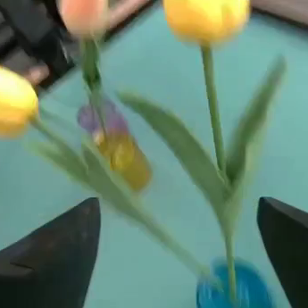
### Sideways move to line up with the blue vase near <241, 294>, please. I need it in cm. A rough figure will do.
6 cm right, approximately.

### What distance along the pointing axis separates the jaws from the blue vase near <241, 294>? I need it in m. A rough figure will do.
0.09 m in the pointing direction.

